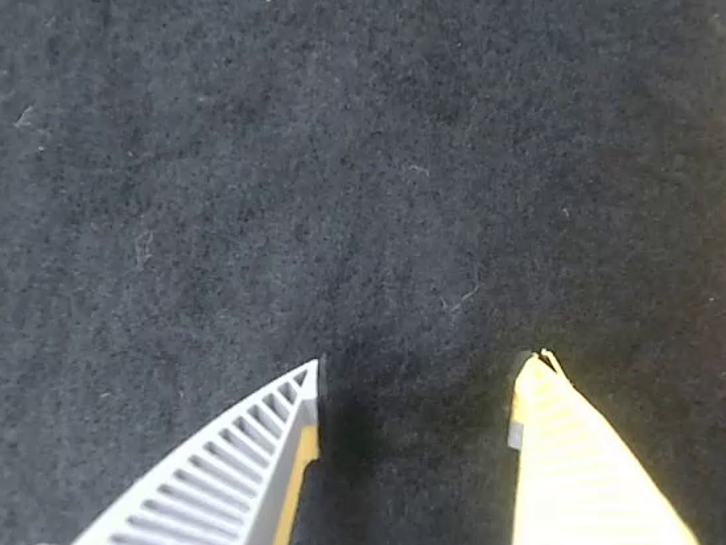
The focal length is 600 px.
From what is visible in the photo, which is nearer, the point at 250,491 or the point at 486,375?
the point at 250,491

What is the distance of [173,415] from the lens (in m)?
0.131

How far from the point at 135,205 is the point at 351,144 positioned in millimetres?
50

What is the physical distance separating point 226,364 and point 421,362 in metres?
0.043

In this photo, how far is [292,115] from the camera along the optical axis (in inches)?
5.35

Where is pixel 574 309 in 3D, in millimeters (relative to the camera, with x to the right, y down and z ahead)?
(46, 8, 132)

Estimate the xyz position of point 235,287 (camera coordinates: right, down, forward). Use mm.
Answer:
(-28, 3, 133)

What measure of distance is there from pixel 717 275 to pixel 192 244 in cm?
11.5

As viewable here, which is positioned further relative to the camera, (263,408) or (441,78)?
(441,78)

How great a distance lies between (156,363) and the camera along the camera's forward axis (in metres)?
0.131

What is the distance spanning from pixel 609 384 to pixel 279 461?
7.6cm

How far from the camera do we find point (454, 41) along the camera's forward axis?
0.137 metres

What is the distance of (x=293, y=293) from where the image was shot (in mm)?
133

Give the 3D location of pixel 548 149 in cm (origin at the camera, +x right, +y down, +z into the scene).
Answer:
(4.1, -2.7, 13.5)

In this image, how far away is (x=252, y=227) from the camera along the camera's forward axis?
5.27 inches

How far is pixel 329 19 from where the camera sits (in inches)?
5.43

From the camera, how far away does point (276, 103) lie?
0.447 feet

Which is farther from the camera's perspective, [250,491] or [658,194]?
[658,194]

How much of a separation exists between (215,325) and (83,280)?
0.102 ft

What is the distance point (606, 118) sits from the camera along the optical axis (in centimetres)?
13.5

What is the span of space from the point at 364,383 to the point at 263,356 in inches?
0.91
